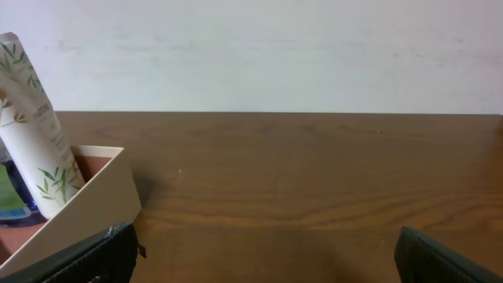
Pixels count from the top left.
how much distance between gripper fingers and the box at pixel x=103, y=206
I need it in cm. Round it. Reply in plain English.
From the fingertips, the distance to the box comes to 24cm.
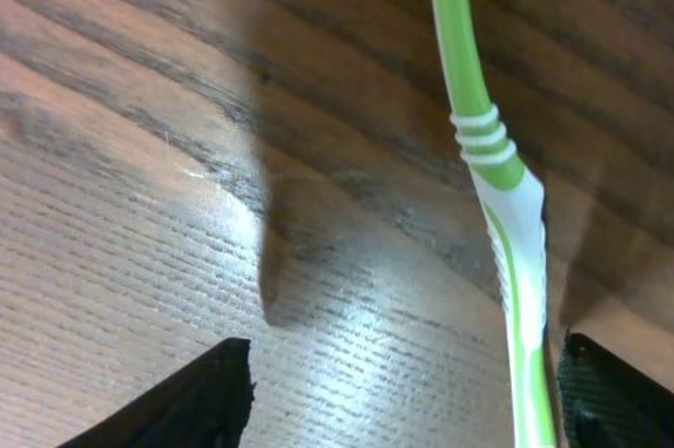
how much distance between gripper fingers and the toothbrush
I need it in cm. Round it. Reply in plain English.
From the fingertips, the distance to the toothbrush comes to 4cm.
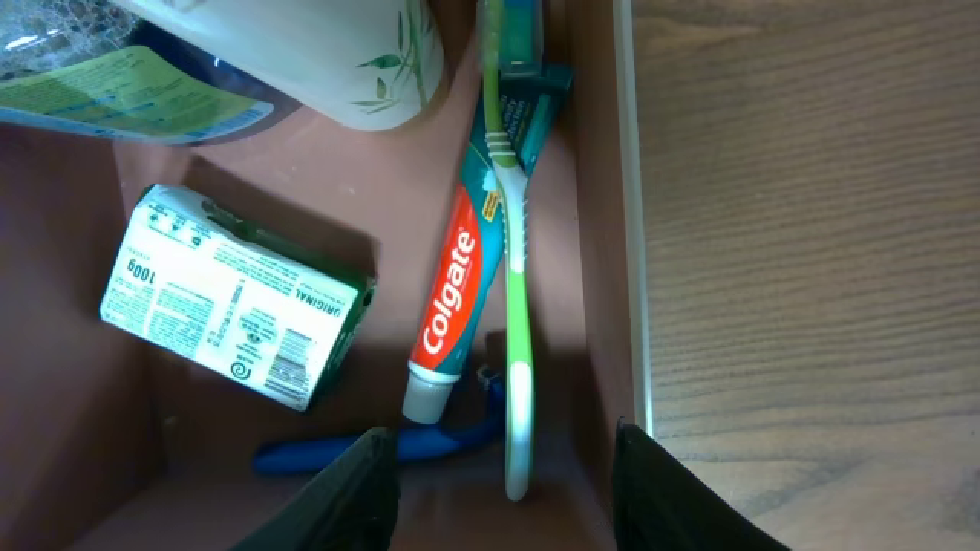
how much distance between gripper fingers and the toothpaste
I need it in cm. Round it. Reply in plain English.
From the fingertips, the distance to the toothpaste comes to 13cm.
